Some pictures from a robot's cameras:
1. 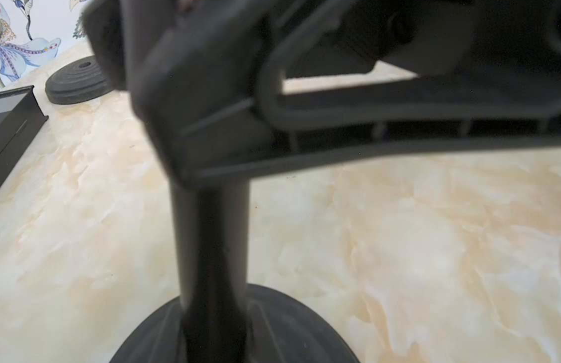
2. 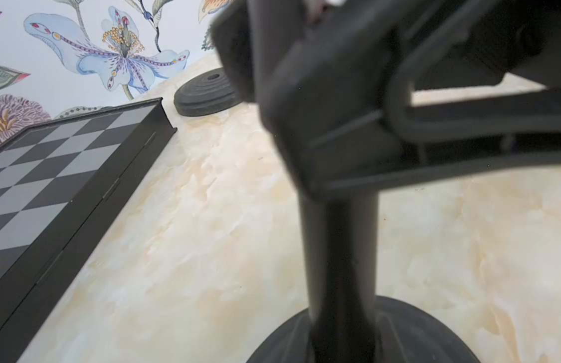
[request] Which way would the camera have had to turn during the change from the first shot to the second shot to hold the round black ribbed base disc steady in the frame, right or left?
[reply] right
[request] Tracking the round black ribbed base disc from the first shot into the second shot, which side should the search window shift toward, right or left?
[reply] right
